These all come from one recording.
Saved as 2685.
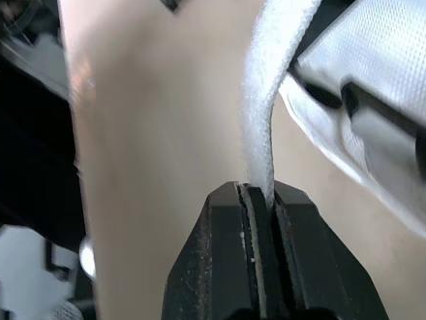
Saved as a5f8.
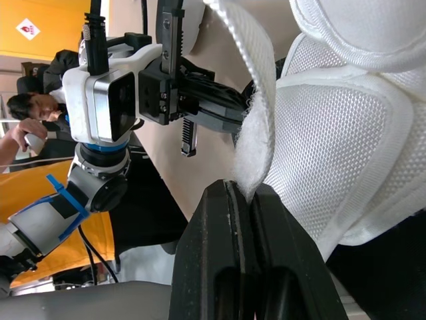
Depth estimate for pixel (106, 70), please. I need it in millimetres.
I'd say 169 mm.
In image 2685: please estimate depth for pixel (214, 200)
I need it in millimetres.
Pixel (214, 200) sits about 75 mm away.
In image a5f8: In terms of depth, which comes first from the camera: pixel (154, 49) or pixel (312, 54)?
Pixel (312, 54) is nearer the lens.
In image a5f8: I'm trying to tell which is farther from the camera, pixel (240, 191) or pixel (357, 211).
Pixel (357, 211) lies farther out.
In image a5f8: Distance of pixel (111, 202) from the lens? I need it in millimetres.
357 mm from the camera.
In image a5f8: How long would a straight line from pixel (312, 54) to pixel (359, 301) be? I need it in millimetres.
My estimate is 144 mm.
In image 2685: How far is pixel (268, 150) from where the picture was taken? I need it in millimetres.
It's about 81 mm away.
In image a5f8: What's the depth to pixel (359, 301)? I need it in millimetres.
About 150 mm from the camera.
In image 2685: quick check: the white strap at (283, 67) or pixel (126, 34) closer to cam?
That's the white strap at (283, 67).
